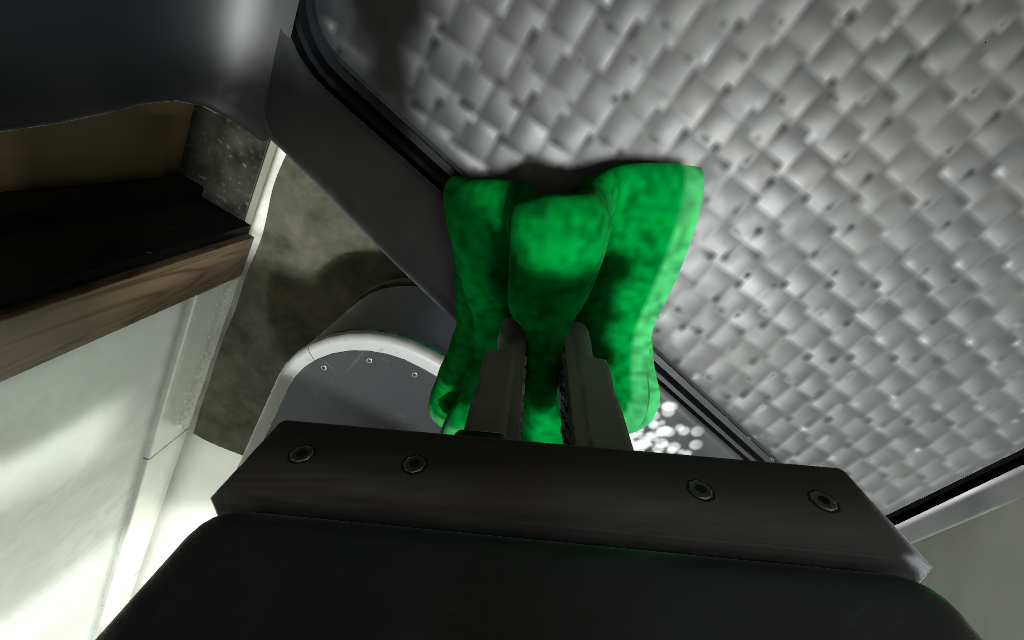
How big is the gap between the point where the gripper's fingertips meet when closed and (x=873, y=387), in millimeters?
152

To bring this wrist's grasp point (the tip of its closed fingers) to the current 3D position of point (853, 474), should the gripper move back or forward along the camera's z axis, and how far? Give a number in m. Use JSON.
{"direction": "forward", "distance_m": 0.031}

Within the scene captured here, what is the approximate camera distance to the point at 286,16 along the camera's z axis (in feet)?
0.427

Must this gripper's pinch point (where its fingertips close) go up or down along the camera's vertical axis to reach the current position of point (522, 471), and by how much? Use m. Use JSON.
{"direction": "down", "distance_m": 0.019}

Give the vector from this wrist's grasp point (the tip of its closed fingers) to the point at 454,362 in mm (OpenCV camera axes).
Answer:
(-39, 11, 11)

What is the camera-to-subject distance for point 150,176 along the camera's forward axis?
1.769 feet

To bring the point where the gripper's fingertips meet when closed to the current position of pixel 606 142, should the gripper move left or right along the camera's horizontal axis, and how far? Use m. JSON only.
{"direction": "right", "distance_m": 0.021}

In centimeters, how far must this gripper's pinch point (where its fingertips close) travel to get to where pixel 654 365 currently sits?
5.7

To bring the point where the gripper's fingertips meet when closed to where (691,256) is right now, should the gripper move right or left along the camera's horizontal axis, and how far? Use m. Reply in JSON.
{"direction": "right", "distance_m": 0.059}

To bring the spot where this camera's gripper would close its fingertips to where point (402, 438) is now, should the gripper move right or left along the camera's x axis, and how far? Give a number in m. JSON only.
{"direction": "left", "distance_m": 0.034}

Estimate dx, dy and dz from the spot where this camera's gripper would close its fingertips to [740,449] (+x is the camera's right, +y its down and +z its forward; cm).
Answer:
(10.5, 5.8, 3.6)

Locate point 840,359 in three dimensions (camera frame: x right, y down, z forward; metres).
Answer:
(0.144, 0.017, 0.169)

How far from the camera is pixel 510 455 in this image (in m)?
0.072

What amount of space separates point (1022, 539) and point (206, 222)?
0.959m

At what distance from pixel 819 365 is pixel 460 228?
0.548 ft

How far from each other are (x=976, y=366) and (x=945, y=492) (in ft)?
0.267

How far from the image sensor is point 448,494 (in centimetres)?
6.4

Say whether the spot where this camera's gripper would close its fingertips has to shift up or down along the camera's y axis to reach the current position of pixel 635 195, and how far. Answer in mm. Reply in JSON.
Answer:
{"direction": "up", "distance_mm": 51}

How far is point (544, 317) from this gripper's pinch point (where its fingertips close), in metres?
0.040

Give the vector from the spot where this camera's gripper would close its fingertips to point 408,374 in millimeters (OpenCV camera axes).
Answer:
(-125, 50, 252)
